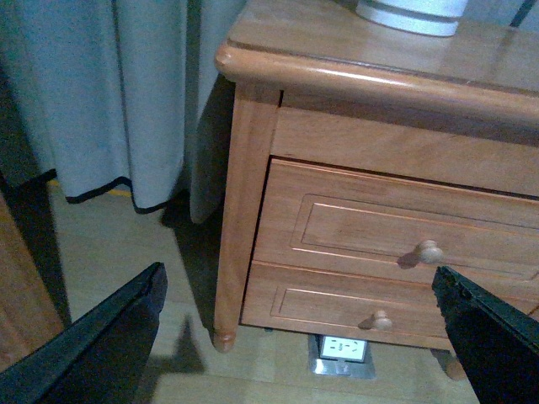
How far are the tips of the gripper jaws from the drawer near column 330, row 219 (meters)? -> 0.26
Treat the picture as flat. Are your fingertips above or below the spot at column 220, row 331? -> above
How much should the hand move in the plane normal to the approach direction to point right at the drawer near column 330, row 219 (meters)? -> right 0.06, down 0.12
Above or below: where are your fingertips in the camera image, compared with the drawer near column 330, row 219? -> below
